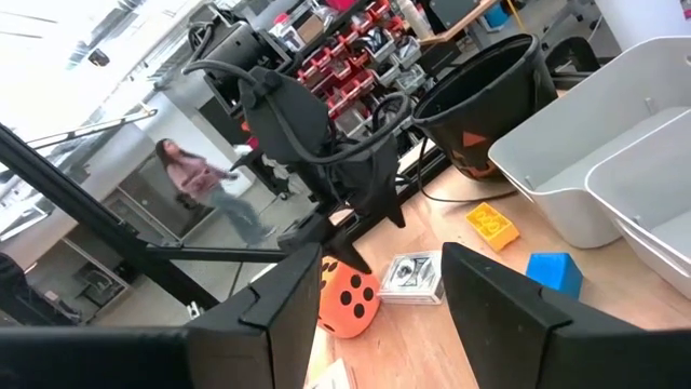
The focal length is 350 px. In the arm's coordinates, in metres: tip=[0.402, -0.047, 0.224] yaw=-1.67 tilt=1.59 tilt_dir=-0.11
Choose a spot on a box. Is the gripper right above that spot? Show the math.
Box: pixel (411, 282)
Going straight down, the gripper lands: below the picture
Error right in the picture: about -0.063 m
Error up in the picture: about 0.264 m
Picture right, in the arm's axes = (cos(yaw), sin(yaw)) = (cos(-1.67), sin(-1.67)) = (-0.099, -0.995)
Picture up, in the arm's axes = (-sin(yaw), cos(yaw)) = (0.995, -0.099)
Move = error right * picture right + error up * picture up = -0.063 * (-0.099, -0.995) + 0.264 * (0.995, -0.099) = (0.269, 0.037) m
New position = tip + move = (0.402, -0.047) + (0.269, 0.037) = (0.671, -0.010) m
Distance to move = sqrt(0.269^2 + 0.037^2) = 0.272 m
Lined up (within 0.02 m)? 0.272 >= 0.02, so no
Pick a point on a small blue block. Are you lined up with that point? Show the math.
Small blue block: pixel (553, 270)
Going straight down, the gripper lands: below the picture
Error right in the picture: about 0.061 m
Error up in the picture: about 0.154 m
Picture right, in the arm's axes = (cos(yaw), sin(yaw)) = (cos(-1.67), sin(-1.67)) = (-0.099, -0.995)
Picture up, in the arm's axes = (-sin(yaw), cos(yaw)) = (0.995, -0.099)
Move = error right * picture right + error up * picture up = 0.061 * (-0.099, -0.995) + 0.154 * (0.995, -0.099) = (0.147, -0.076) m
New position = tip + move = (0.402, -0.047) + (0.147, -0.076) = (0.549, -0.123) m
Distance to move = sqrt(0.147^2 + (-0.076)^2) = 0.165 m
Lined up (within 0.02 m)? 0.165 >= 0.02, so no
